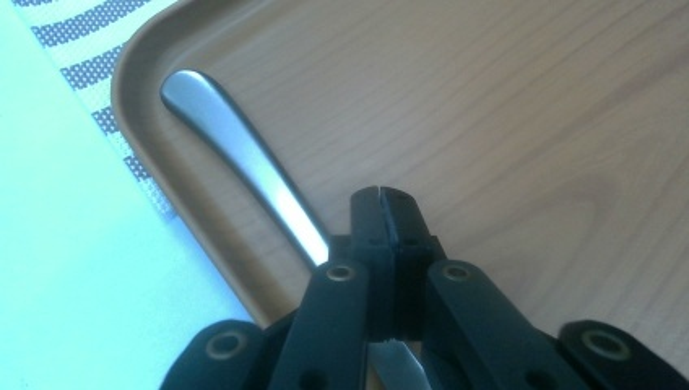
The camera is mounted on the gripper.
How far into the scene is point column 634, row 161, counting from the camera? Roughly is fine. 5 in
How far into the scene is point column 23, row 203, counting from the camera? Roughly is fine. 5 in
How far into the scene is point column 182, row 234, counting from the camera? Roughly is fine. 5 in
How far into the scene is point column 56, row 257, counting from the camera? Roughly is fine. 4 in
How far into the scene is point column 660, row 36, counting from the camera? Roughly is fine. 5 in
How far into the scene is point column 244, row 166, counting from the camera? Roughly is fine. 5 in
